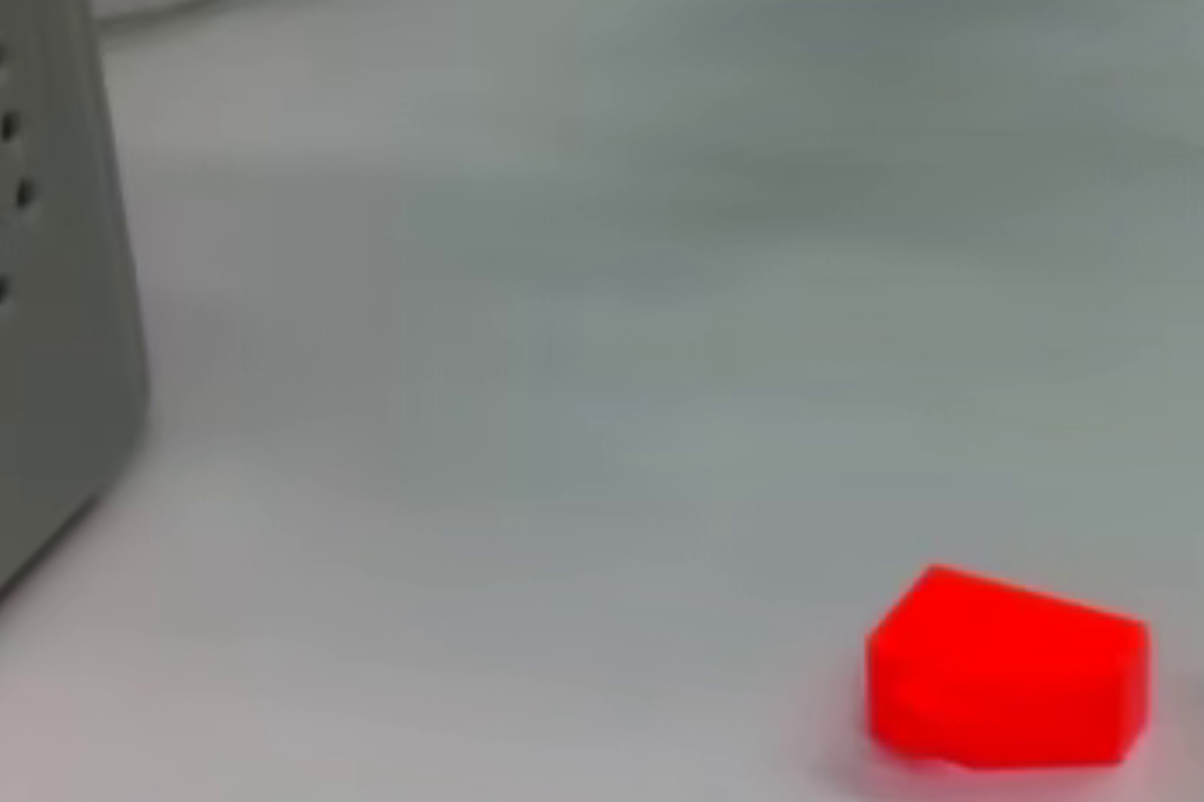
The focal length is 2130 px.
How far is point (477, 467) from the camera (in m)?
0.348
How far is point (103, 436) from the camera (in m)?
0.330
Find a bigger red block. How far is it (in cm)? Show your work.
Position in the image: (985, 670)
Endpoints: (868, 653), (1151, 698)
Apparent size = √((1151 - 868)² + (698 - 653)²) = 287 px
Real size ≈ 3.7 cm
Distance from the camera = focal length · real size / apparent size = 2130 · 3.7 / 287 = 27.5 cm
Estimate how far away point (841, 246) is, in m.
0.415
